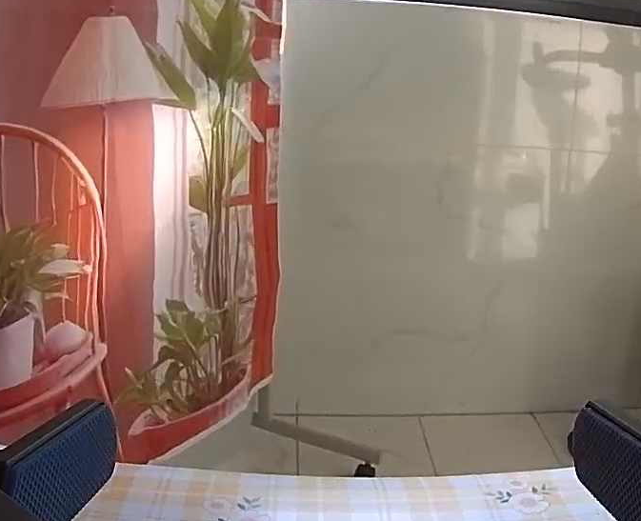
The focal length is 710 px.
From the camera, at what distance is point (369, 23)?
1459 mm

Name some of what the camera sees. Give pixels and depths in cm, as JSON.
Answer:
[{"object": "white tiled wall", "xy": [499, 214], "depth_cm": 160.2}, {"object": "table", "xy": [328, 514], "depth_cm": 63.0}]

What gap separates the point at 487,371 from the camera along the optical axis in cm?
171.1

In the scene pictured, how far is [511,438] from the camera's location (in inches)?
64.99

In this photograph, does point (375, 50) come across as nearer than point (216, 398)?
No

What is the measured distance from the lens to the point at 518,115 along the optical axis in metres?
1.538

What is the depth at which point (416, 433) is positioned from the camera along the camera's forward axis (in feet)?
5.474

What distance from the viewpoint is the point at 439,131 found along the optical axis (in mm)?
1538

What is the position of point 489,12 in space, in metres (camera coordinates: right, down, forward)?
(0.367, -0.541, 1.467)

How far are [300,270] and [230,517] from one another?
0.999 m

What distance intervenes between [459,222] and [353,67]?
0.424 metres

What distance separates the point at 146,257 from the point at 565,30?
41.33 inches

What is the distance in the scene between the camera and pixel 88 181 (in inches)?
36.85

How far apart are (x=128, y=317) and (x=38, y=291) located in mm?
199

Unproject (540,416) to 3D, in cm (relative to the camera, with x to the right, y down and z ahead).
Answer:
(55.8, 40.1, 173.1)

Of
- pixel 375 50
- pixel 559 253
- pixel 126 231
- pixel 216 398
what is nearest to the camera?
pixel 126 231

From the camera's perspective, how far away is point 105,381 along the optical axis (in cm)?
103.6

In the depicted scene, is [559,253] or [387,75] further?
[559,253]
